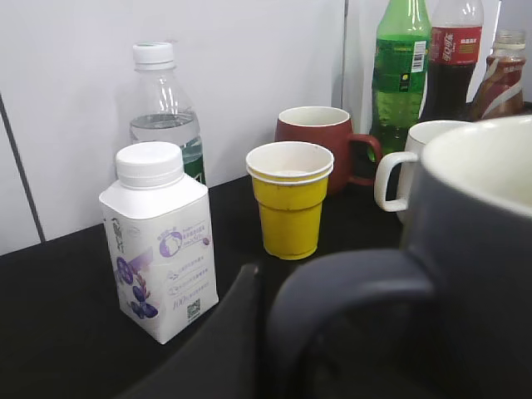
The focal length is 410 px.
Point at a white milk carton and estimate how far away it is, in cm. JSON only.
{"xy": [160, 241], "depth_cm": 24.1}
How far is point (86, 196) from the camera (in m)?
0.393
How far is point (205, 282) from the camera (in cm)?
27.7
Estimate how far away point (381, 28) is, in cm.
47.4
